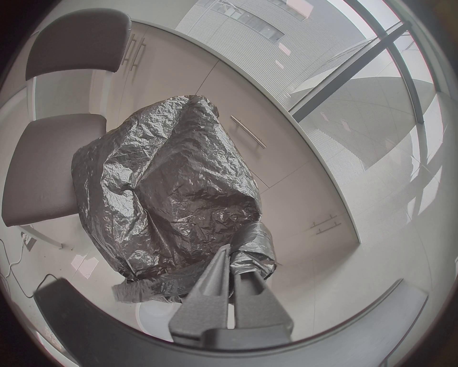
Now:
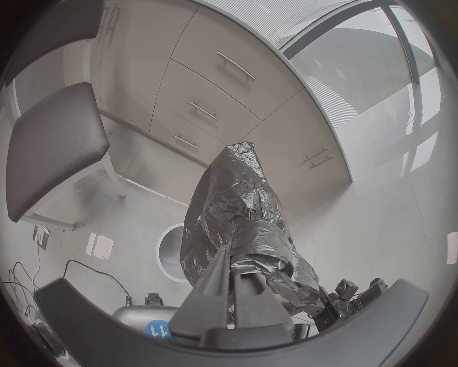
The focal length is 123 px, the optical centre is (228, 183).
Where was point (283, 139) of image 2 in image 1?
[289, 206]
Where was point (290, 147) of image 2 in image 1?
[296, 214]
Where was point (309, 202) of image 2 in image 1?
[313, 266]
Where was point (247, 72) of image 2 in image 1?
[258, 139]
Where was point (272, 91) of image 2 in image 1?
[282, 160]
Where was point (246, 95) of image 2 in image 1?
[255, 161]
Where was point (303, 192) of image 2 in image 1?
[307, 255]
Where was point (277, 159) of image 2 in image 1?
[282, 224]
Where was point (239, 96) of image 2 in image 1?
[248, 162]
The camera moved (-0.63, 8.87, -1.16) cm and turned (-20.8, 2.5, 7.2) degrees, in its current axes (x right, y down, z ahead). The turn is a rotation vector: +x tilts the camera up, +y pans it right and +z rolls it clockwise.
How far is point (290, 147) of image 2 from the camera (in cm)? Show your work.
Match in image 1: (296, 214)
Lens distortion: too large to triangulate
Estimated depth ~ 58.6 cm
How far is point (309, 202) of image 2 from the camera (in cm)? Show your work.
Match in image 1: (313, 266)
Lens distortion: too large to triangulate
Estimated depth ~ 91.3 cm
